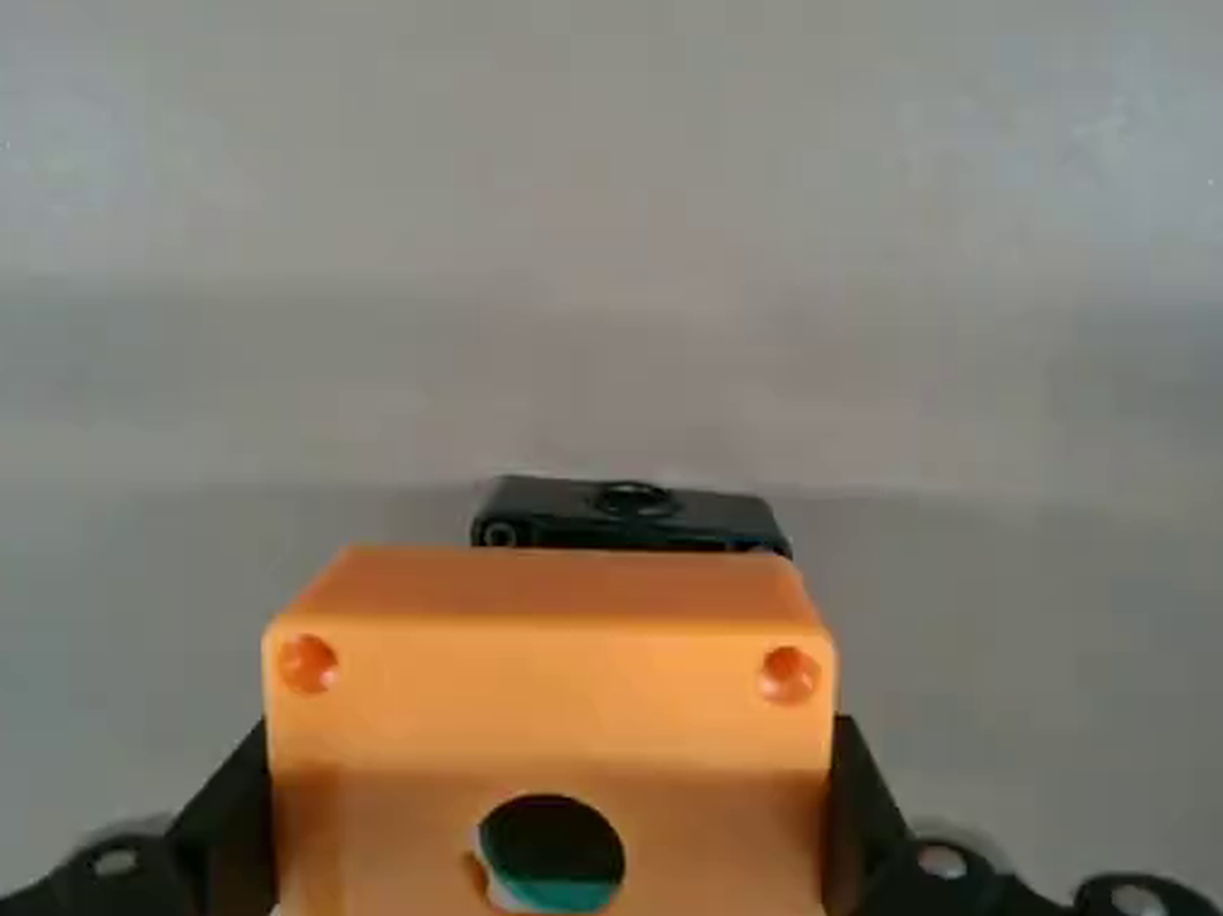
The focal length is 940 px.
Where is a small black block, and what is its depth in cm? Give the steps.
Position in the image: (632, 518)
Endpoints: (480, 511), (775, 520)
Size in pixels = √((775 − 480)² + (520 − 511)²) = 295 px
Actual size ≈ 6.8 cm
Depth = focal length × actual size / size in pixels = 940 × 6.8 / 295 = 21.7 cm
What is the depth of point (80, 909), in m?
0.09
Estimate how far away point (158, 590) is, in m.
0.24
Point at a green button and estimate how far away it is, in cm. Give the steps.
Position in the image: (552, 890)
Endpoints: (477, 855), (624, 855)
Size in pixels = 624 − 477 = 147 px
Actual size ≈ 2.0 cm
Depth = focal length × actual size / size in pixels = 940 × 2.0 / 147 = 12.8 cm
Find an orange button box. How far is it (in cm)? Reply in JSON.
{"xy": [552, 772], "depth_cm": 12.5}
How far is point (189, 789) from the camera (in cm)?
25.5
